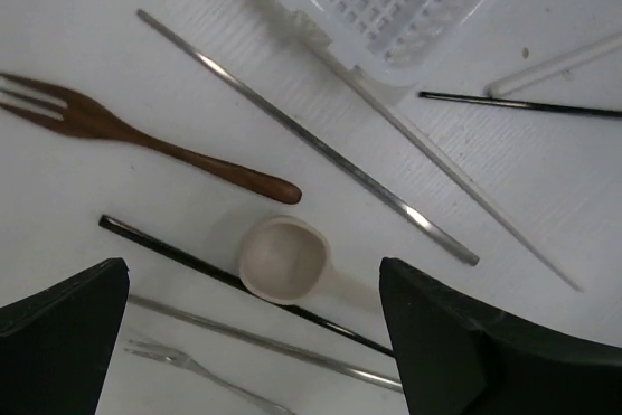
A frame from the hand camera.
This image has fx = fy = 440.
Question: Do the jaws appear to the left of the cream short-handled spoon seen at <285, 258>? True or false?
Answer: true

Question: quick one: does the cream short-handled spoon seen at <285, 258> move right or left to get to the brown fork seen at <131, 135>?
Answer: left

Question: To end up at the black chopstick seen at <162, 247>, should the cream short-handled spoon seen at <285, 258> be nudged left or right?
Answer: left

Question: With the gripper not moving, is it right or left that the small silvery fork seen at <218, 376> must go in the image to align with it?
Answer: right

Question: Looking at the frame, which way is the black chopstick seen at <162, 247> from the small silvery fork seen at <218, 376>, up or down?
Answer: up

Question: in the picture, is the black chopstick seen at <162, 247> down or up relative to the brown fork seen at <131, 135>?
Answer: down

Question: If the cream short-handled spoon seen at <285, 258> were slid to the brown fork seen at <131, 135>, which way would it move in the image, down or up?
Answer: up

